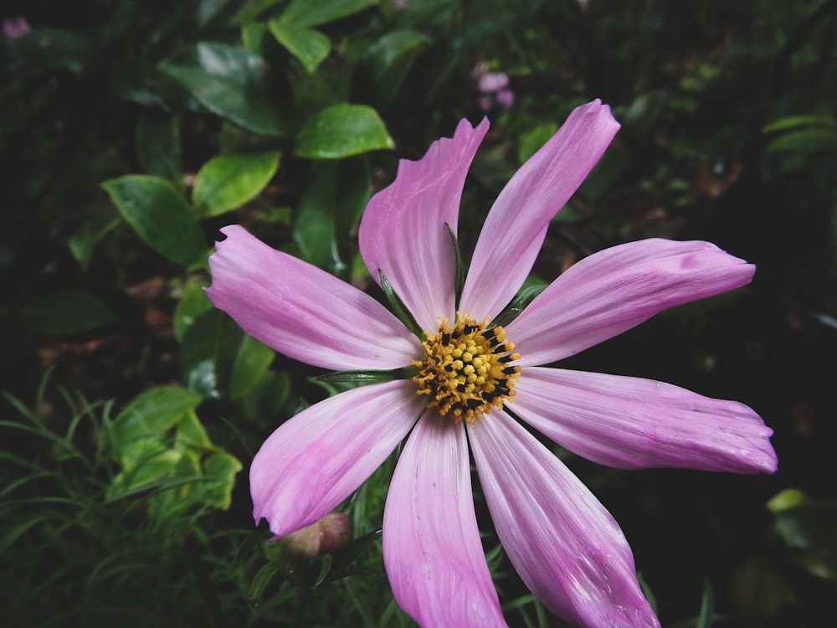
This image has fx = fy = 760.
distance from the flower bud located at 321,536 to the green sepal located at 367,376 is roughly 0.02 meters
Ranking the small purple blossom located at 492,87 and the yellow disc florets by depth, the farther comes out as the small purple blossom.
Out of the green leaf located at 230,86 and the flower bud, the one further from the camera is the green leaf.
